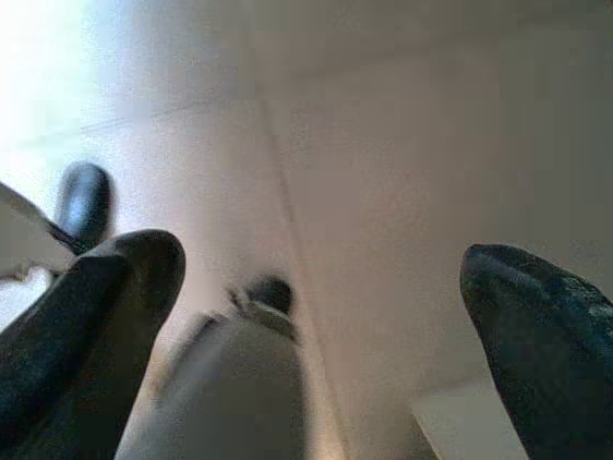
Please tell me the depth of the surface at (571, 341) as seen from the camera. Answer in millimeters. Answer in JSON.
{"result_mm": 67}

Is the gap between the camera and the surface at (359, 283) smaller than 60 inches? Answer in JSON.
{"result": true}

